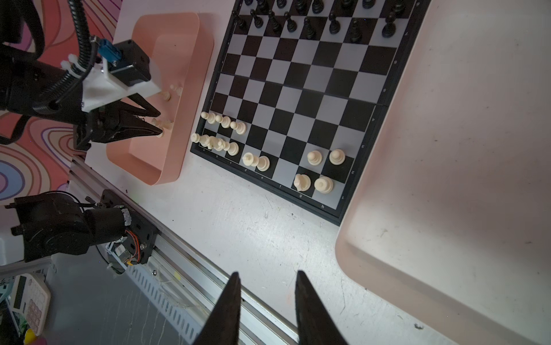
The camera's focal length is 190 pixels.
Measured from the camera, the farther of pixel <212, 314> and the white tray at <462, 149> is the white tray at <462, 149>.
Between pixel <405, 122> and pixel <235, 208>, the one that comes first in depth is pixel <405, 122>.
The real-world distance between the white tray at <462, 149> and pixel <300, 117> is approximately 0.157m.
In camera coordinates, pixel <431, 177> has a depth of 0.188m.
